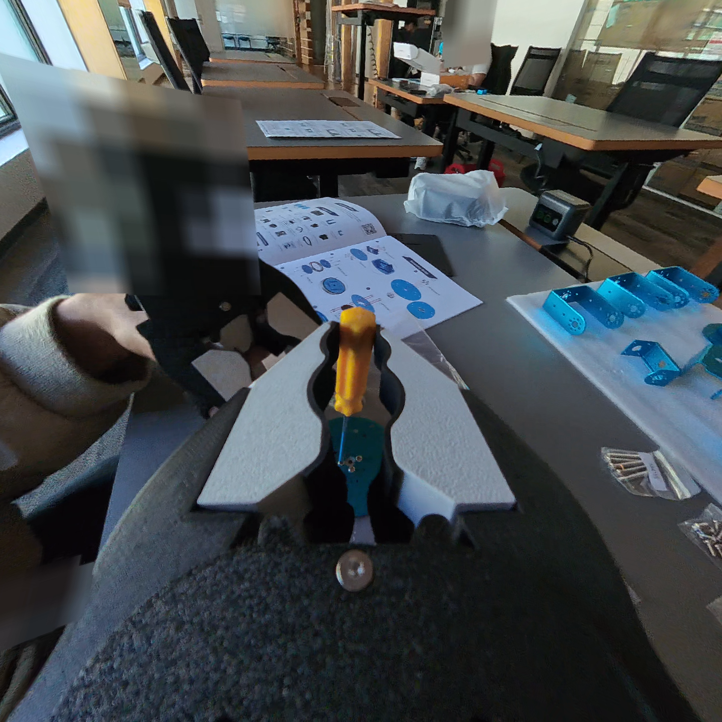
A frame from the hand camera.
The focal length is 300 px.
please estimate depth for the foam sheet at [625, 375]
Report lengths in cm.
approximately 32.1 centimeters

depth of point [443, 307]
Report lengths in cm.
approximately 39.1 centimeters

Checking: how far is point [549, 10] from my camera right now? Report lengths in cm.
approximately 387.1 centimeters

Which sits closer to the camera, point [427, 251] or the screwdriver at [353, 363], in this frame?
the screwdriver at [353, 363]

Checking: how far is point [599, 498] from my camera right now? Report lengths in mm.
approximately 234 millimeters

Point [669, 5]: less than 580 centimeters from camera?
yep

